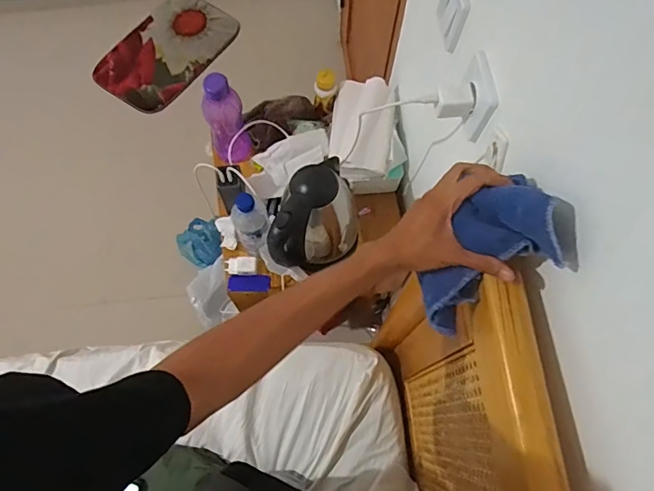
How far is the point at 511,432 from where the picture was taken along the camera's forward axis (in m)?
0.44

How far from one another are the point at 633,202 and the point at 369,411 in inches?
22.56

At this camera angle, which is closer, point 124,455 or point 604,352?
point 124,455

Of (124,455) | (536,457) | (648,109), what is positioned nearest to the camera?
(124,455)

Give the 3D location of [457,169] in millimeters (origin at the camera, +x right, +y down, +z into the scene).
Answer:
(134, -79, 490)

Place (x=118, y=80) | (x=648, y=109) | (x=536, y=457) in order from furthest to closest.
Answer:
(x=118, y=80)
(x=648, y=109)
(x=536, y=457)

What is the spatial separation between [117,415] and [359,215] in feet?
2.55

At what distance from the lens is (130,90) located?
1.82m

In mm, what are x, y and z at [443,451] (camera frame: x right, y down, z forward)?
(174, 311, 709)

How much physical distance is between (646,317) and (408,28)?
677mm

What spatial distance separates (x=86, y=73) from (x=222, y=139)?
1362 mm

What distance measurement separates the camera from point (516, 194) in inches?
17.06

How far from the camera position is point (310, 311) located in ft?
1.39

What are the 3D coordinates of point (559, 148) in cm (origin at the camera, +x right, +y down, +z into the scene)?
(28.2, -11.8, 58.8)

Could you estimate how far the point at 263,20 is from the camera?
2.01 m

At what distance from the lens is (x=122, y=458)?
0.30m

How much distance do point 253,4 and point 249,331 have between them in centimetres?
201.9

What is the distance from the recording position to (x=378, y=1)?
1.56m

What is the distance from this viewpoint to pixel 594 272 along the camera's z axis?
0.54 m

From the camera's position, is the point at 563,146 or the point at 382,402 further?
the point at 382,402

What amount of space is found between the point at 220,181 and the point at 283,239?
21.0 centimetres

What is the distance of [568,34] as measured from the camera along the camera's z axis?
581mm

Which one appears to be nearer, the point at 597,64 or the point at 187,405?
the point at 187,405
